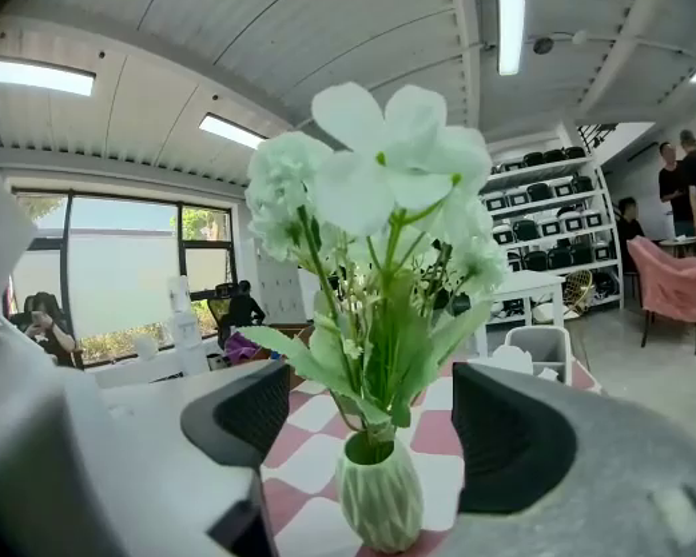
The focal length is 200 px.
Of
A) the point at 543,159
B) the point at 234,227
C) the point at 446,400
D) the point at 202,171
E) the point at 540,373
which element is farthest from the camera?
the point at 234,227

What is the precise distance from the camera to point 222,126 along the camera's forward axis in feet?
4.618

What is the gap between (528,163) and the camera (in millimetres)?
1680

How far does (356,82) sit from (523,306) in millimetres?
3081

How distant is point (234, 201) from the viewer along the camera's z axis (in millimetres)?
3262

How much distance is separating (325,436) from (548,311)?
163.4 centimetres

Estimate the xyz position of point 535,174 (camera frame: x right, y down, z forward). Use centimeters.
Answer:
(230.6, -127.5, 169.7)

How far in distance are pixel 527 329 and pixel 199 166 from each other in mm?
3698

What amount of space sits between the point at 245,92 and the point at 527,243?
330.5 cm

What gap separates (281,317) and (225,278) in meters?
1.257

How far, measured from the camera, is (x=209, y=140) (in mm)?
1959

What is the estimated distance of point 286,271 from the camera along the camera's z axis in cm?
354.6

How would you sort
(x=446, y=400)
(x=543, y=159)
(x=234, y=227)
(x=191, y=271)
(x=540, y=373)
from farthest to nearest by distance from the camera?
(x=234, y=227) → (x=191, y=271) → (x=543, y=159) → (x=446, y=400) → (x=540, y=373)

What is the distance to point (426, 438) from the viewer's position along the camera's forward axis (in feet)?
0.687

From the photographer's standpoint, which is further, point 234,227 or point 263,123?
point 234,227

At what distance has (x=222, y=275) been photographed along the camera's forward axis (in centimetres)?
334.4

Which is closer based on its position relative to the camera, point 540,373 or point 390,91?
point 540,373

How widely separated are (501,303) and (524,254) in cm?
66.7

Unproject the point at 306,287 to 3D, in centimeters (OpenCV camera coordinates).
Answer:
(-79.4, 18.2, 385.5)

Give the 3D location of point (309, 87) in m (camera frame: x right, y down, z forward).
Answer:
(-0.436, -1.885, 1.517)

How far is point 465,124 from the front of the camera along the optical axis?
7.187 feet

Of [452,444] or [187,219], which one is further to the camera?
[187,219]

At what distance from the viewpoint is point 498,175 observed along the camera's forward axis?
6.059ft
